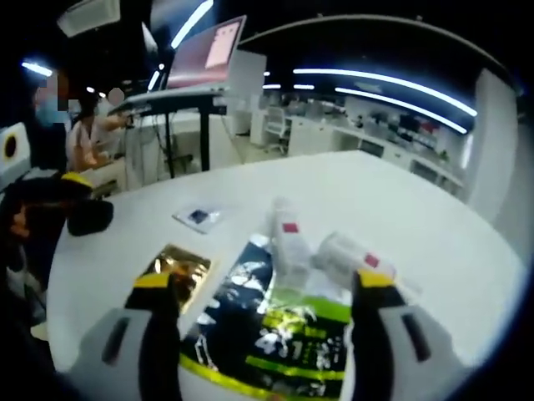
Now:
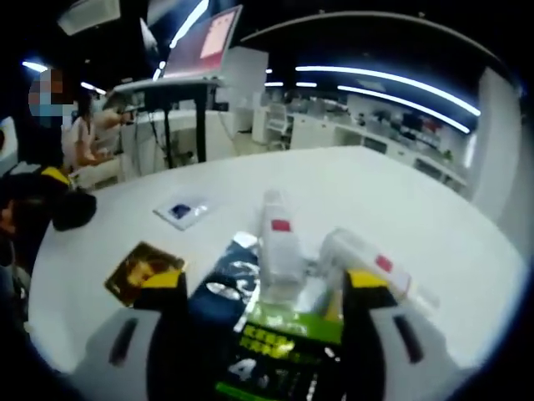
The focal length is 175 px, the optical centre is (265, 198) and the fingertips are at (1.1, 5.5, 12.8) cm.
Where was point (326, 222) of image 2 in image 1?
[326, 225]
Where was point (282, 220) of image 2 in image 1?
[291, 223]
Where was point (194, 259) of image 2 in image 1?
[218, 258]
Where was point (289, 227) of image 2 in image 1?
[297, 229]
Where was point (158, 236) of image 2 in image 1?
[182, 239]
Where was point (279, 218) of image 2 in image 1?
[288, 221]
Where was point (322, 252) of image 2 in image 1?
[320, 252]
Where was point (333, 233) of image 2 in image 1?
[329, 238]
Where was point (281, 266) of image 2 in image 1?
[293, 260]
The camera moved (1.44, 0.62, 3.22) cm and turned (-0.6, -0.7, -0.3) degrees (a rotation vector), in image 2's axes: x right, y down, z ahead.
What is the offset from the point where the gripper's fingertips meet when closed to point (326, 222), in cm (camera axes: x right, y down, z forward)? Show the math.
Match in image 1: (326, 225)
Lens distortion: small
With the camera's turn undone = (326, 225) rotated by (0.6, 0.7, 0.3) degrees = (328, 224)
Disparity in x = 328 - 326 = 2 px, too small to triangulate
Depth by eye ≈ 19.9 cm
Right of the camera ≈ 7.3 cm
Down from the camera ≈ 2.9 cm
Offset = (right, down, depth) - fingertips = (7.3, 2.9, 19.9) - (1.1, 5.5, 12.8) = (6.2, -2.6, 7.1) cm
Between the fingers? no
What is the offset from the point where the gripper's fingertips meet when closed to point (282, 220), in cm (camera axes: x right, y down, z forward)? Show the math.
Match in image 1: (291, 223)
Lens distortion: small
With the camera's turn undone = (291, 223) rotated by (0.6, 0.7, 0.3) degrees = (293, 221)
Disparity in x = 293 - 282 = 11 px
Pixels from centre = 293 - 265 = 28 px
Depth = (focal length · move right - pixels from centre · move ahead) / disparity = (175 · 1.44 - 28 · 3.22) / 11 = (252 - 90.16) / 11 = 161.84 / 11 = 14.7 cm
Right of the camera = (x - centre x) · depth / focal length = (282 - 265) · 14.7 / 175 = 1.4 cm
Down from the camera = (y - centre y) · depth / focal length = (220 - 198) · 14.7 / 175 = 1.8 cm
Offset = (right, down, depth) - fingertips = (1.4, 1.8, 14.7) - (1.1, 5.5, 12.8) = (0.3, -3.7, 1.9) cm
Between the fingers? no
